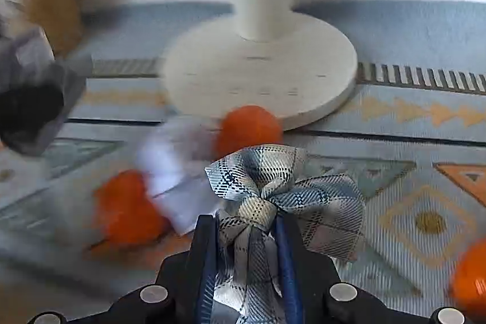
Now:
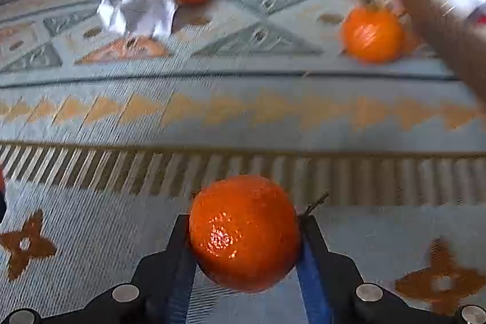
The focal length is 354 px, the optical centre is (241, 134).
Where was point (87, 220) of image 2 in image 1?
out of view
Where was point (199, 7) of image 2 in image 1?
hidden
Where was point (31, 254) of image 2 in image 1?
out of view
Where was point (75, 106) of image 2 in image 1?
out of view
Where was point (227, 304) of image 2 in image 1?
out of view
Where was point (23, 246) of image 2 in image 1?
out of view
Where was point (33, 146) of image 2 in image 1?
out of view
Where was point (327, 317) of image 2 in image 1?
on the gripper
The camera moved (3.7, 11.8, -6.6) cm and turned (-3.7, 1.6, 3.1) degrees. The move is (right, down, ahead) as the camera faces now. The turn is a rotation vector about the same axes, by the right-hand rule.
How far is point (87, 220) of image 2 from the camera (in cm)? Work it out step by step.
Match in image 1: out of view, so can't triangulate
Depth by eye ~ 16.1 cm
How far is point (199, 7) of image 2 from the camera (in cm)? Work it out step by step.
Match in image 1: hidden, so can't triangulate
Depth by eye ~ 27.9 cm
